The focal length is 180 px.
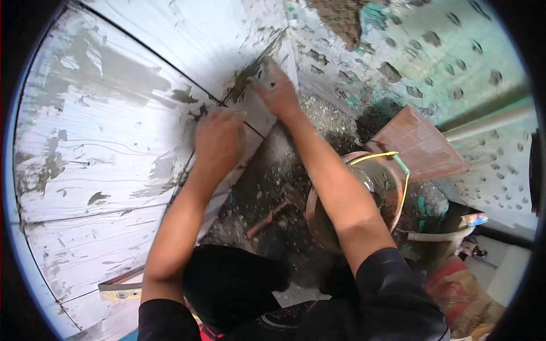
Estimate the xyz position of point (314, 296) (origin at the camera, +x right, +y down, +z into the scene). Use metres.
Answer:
(0.178, 0.543, 0.614)

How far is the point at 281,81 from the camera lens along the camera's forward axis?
0.308 metres

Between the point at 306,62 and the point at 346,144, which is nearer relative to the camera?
the point at 306,62

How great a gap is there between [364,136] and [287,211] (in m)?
0.414

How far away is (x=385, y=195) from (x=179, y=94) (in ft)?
1.927

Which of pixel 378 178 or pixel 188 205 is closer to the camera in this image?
pixel 188 205

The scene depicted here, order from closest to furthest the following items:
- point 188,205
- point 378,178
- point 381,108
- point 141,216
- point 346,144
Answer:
point 188,205
point 141,216
point 381,108
point 378,178
point 346,144

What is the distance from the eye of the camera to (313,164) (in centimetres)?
30.5

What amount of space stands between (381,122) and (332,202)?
375 mm

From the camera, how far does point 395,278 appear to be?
15.4 cm

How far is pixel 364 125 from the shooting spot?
1.949 ft

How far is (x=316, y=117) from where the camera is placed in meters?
0.650

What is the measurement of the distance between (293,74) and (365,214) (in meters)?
0.492

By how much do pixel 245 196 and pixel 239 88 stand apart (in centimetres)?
44.6

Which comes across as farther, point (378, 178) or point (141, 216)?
point (378, 178)

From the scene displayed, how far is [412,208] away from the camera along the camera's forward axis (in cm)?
55.9

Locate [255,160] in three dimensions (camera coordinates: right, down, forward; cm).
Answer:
(-7.4, -4.9, 69.0)

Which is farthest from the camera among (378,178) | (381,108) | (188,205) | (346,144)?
(346,144)

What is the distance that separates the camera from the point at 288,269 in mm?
635

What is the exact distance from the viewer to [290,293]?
626 mm

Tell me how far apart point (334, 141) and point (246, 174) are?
0.368m

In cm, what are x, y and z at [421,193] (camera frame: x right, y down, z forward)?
(62.7, 9.0, 54.8)

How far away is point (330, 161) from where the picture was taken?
288 millimetres
